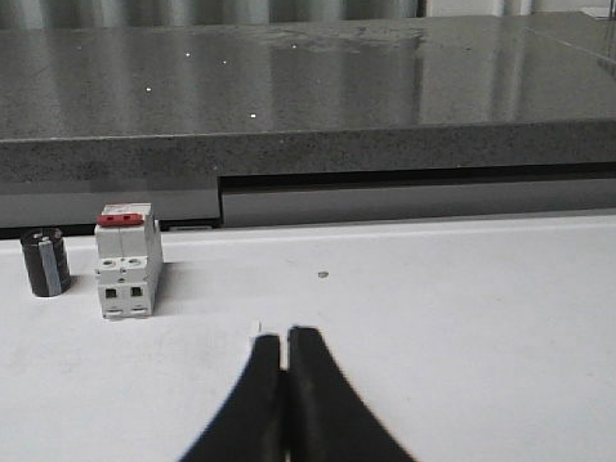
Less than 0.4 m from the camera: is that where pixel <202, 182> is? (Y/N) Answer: N
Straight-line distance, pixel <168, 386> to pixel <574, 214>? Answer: roughly 0.412 m
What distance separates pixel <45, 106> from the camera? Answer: roughly 0.622 m
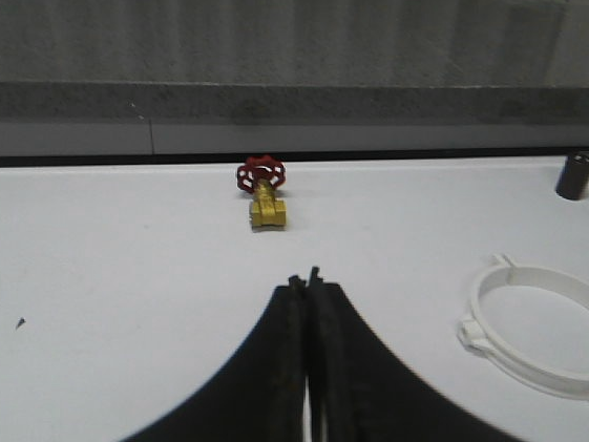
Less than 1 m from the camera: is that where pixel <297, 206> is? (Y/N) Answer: Y
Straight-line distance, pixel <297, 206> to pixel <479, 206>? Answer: roughly 0.199 m
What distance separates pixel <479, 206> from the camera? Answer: roughly 0.559 m
